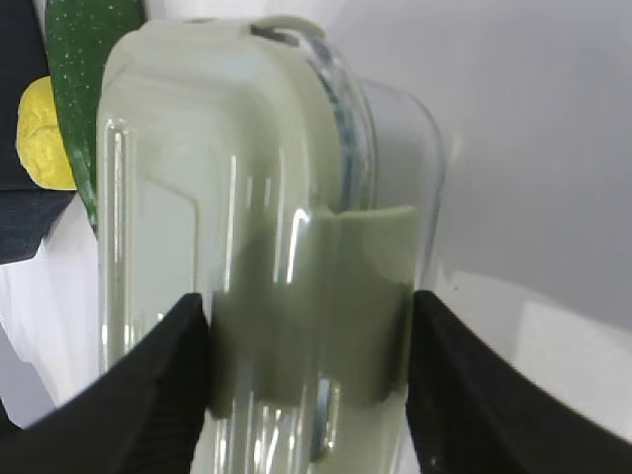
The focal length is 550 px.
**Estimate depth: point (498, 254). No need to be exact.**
5 in

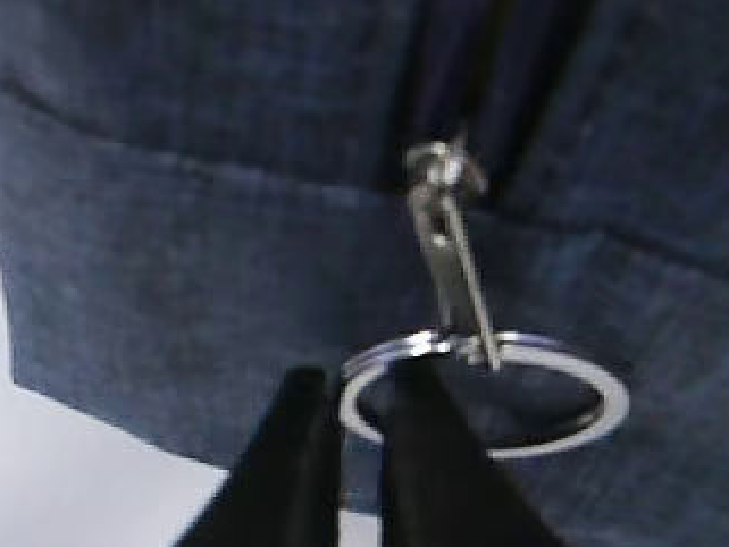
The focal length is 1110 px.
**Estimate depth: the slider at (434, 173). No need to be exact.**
3 in

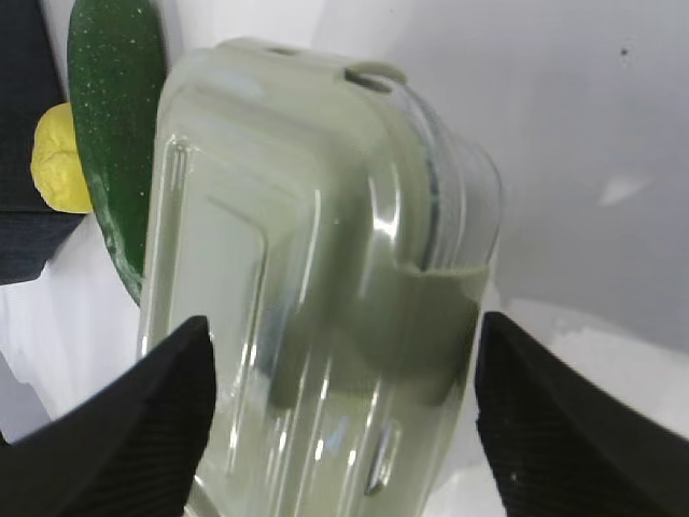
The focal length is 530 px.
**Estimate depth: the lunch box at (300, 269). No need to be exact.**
4 in

